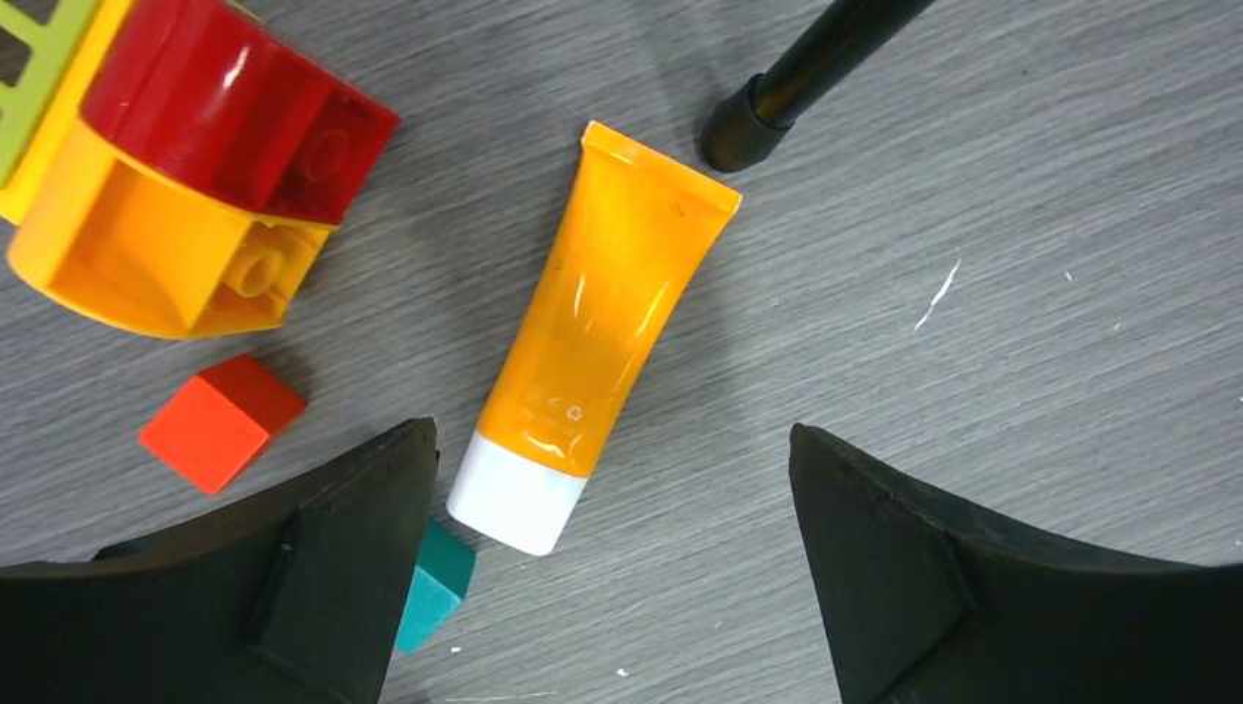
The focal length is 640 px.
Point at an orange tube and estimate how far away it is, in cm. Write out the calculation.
Position in the image: (650, 211)
Edges: (481, 531), (668, 157)
Size in the image = √((668 - 481)² + (531 - 157)²) = 418 px
True size ≈ 11.6 cm
Depth = focal length · true size / size in the image = 640 · 11.6 / 418 = 17.8 cm
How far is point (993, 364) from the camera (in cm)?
19.9
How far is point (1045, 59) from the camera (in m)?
0.179
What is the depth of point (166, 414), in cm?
16.1
